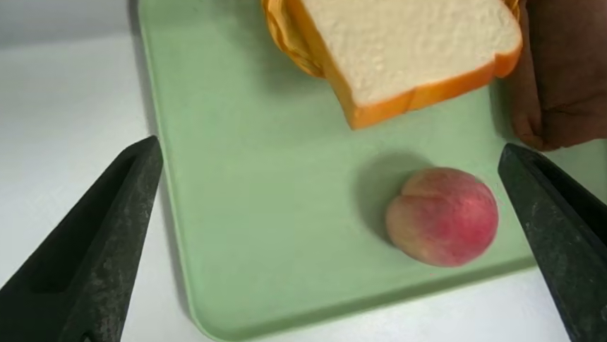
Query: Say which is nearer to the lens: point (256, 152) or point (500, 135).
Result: Point (256, 152).
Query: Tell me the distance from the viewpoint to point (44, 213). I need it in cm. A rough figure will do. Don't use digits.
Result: Thirty centimetres.
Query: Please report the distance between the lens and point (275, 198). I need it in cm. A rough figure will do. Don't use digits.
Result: Thirty-four centimetres.
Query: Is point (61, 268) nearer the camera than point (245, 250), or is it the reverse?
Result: Point (61, 268).
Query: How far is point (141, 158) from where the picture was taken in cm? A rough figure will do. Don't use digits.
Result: Eleven centimetres.
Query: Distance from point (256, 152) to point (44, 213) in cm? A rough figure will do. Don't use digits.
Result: Fifteen centimetres.
